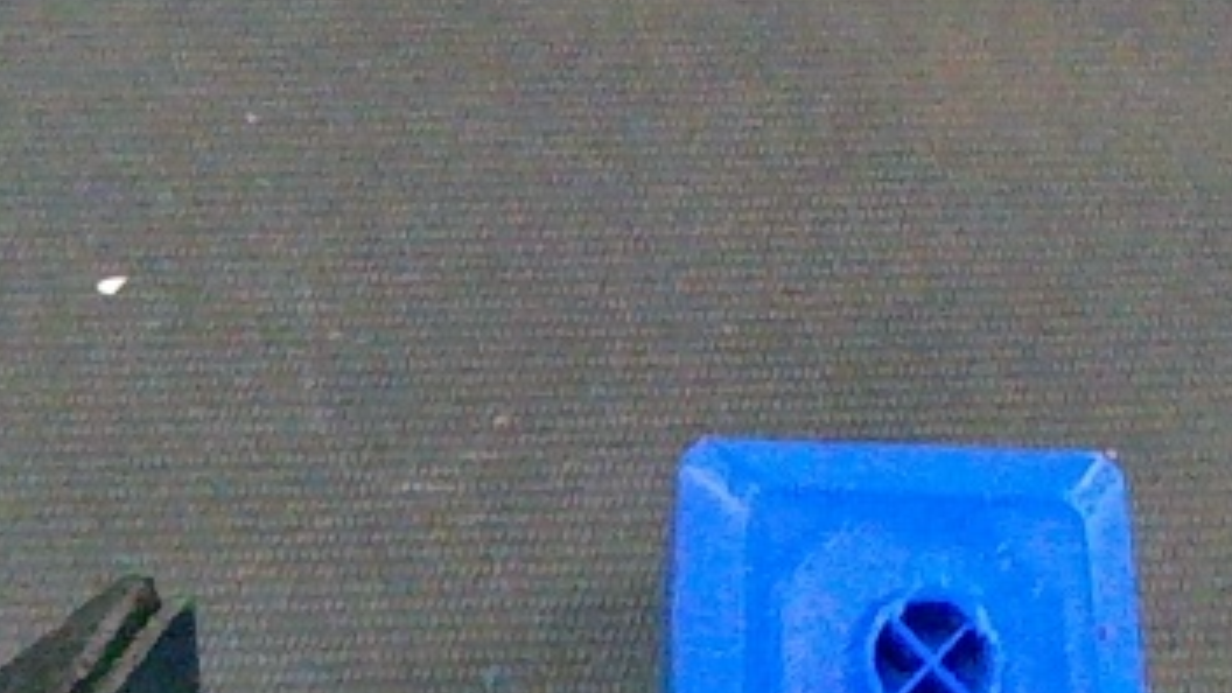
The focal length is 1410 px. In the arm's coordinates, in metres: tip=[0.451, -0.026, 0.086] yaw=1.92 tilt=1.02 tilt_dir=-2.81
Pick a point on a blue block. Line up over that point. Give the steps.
Blue block: pixel (915, 691)
Spot straight below the gripper: (757, 686)
Offset right in the picture ≈ 0.015 m
Offset up in the picture ≈ -0.001 m
Picture right, in the arm's axes = (cos(yaw), sin(yaw)) = (cos(1.92), sin(1.92)) = (-0.342, 0.940)
Picture up, in the arm's axes = (-sin(yaw), cos(yaw)) = (-0.940, -0.342)
Move = offset right × picture right + offset up × picture up = 0.015 × (-0.342, 0.940) + (-0.001) × (-0.940, -0.342) = (-0.004, 0.014) m
New position = tip + move = (0.451, -0.026) + (-0.004, 0.014) = (0.447, -0.012) m
Length of the move = √((-0.004)² + 0.014²) = 0.015 m
Lined up before moving (within 0.02 m)? 0.015 < 0.02, so yes
